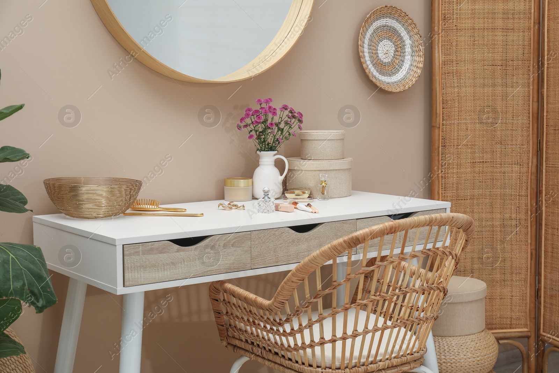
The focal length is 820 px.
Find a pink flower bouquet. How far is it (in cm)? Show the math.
Position in the image: (270, 124)
Endpoints: (237, 127), (302, 122)
Span in pixels = sqrt((302 - 237)^2 + (127 - 122)^2) = 65 px
True span ≈ 23.3 cm
Distance from the camera = focal length * true span / span in pixels = 820 * 23.3 / 65 = 293.9 cm
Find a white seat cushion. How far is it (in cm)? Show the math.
Position in the image: (348, 342)
Endpoints: (281, 338), (416, 342)
Span in pixels = sqrt((416 - 281)^2 + (342 - 338)^2) = 135 px
True span ≈ 40.1 cm
Distance from the camera = focal length * true span / span in pixels = 820 * 40.1 / 135 = 243.6 cm
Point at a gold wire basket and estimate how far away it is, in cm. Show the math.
Position in the image: (92, 195)
Endpoints: (46, 193), (137, 196)
Span in pixels = sqrt((137 - 46)^2 + (196 - 193)^2) = 91 px
True span ≈ 27.1 cm
Distance from the camera = focal length * true span / span in pixels = 820 * 27.1 / 91 = 244.2 cm
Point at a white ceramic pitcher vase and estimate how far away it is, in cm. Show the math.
Position in the image: (268, 176)
Endpoints: (261, 197), (271, 151)
Span in pixels = sqrt((271 - 261)^2 + (197 - 151)^2) = 47 px
True span ≈ 16.4 cm
Distance from the camera = focal length * true span / span in pixels = 820 * 16.4 / 47 = 286.1 cm
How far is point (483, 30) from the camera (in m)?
3.312
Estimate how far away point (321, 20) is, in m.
3.140
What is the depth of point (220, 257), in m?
2.372
